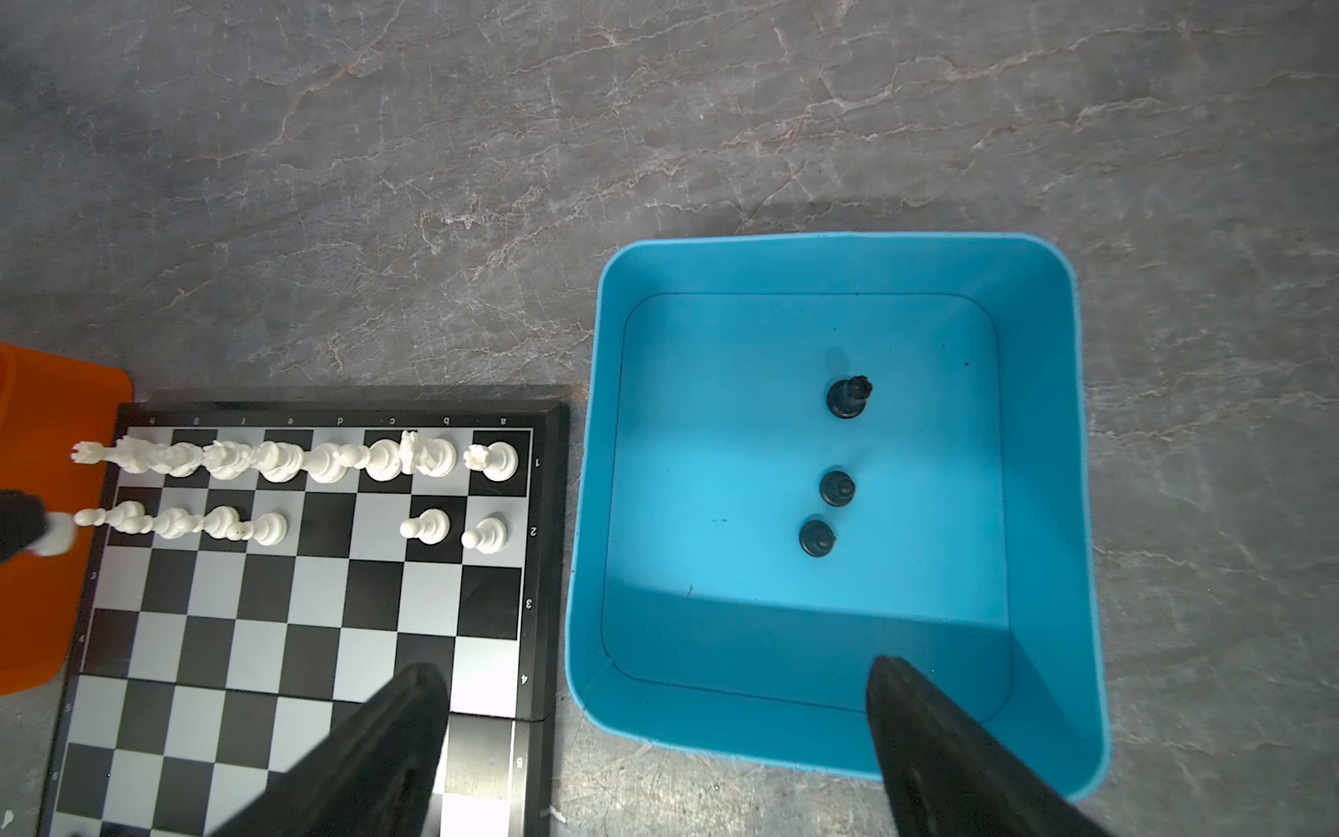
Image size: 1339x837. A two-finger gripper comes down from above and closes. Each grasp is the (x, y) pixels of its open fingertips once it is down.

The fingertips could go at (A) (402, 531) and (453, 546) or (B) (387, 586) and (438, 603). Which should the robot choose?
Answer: A

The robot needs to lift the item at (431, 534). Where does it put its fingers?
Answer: [[396, 527], [468, 524]]

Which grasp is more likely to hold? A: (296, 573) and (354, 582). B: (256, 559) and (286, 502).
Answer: B

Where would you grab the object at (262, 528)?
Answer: [[248, 548], [292, 509]]

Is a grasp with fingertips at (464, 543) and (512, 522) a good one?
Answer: Yes

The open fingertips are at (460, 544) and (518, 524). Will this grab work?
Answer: Yes

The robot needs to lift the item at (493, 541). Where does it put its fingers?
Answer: [[464, 497], [515, 572]]

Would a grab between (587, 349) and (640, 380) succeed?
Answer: Yes

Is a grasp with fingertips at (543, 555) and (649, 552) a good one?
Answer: Yes

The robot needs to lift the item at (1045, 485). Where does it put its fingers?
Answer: [[972, 502], [1094, 524]]

